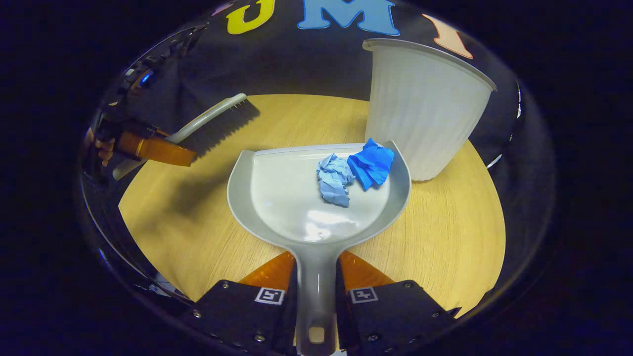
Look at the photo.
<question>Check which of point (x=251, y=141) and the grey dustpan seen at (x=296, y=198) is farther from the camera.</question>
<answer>That's point (x=251, y=141).</answer>
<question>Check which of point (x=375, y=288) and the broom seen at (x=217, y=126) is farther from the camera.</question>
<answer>That's the broom seen at (x=217, y=126).</answer>
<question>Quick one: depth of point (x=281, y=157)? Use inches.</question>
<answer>The camera is 7.9 inches from point (x=281, y=157).</answer>
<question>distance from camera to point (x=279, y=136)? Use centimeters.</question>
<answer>34.4 centimeters or so.</answer>
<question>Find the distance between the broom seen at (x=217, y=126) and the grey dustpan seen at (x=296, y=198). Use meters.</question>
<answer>Looks like 0.137 meters.</answer>
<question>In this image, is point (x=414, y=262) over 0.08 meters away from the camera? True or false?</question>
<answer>True</answer>
